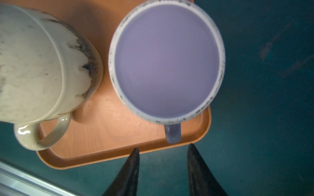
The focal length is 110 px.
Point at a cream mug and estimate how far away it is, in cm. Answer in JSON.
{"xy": [33, 68], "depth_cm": 7.8}
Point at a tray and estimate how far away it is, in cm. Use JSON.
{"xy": [95, 152], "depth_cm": 18.0}
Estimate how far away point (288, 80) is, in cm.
15.6
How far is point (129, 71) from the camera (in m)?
0.070
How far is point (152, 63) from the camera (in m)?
0.070
